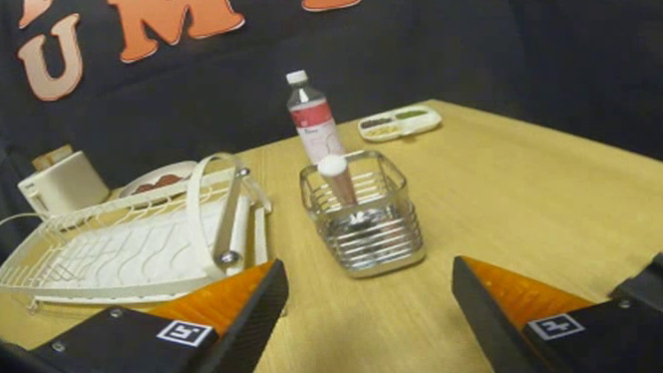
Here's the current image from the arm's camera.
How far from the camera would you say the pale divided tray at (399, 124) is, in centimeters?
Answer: 57.7 cm.
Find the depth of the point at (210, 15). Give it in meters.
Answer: 0.649 m or so.
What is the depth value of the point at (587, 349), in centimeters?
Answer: Its depth is about 5.6 cm.
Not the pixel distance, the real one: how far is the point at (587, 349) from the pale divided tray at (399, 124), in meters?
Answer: About 0.554 m.
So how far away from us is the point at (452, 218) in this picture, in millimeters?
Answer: That's 295 mm.
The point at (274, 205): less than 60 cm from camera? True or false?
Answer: True.
